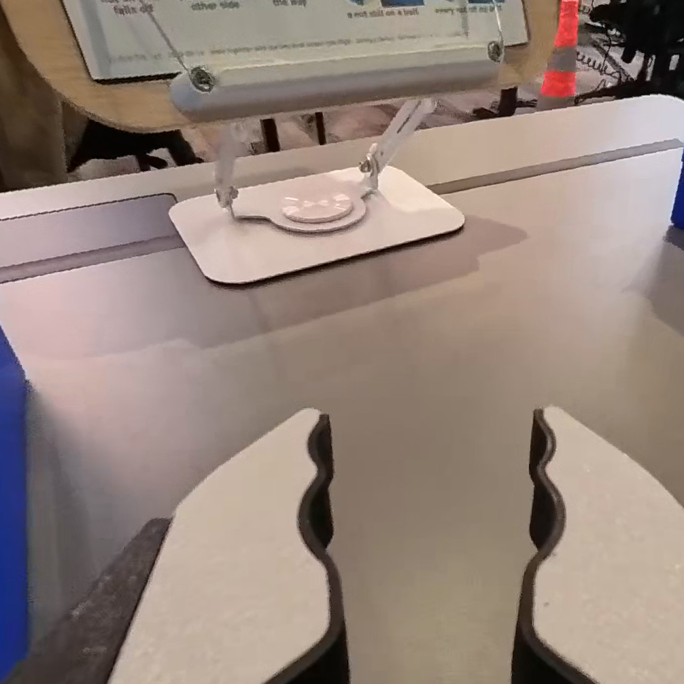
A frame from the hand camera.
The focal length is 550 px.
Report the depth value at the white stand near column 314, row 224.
50.0 cm
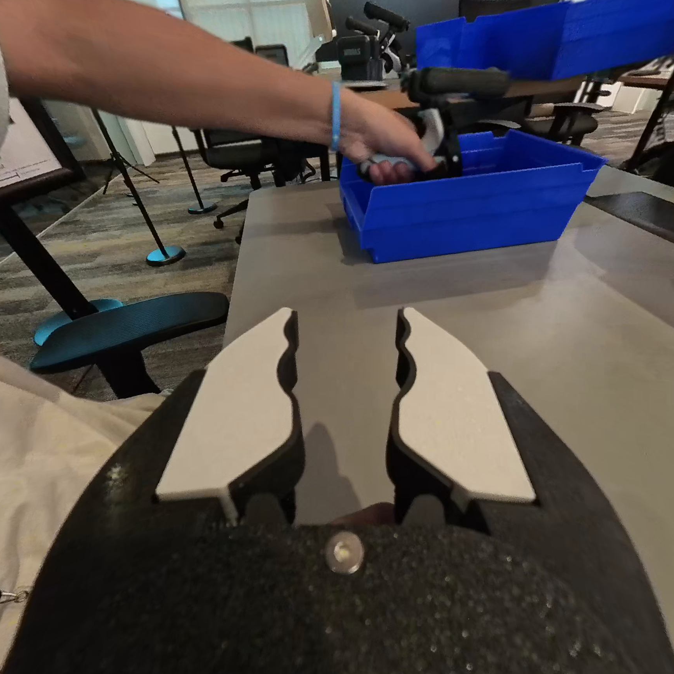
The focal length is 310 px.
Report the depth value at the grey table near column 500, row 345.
29.0 cm
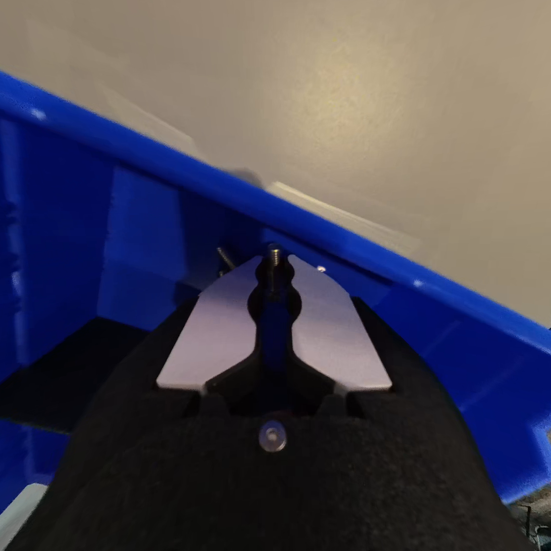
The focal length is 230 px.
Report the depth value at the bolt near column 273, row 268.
13.5 cm
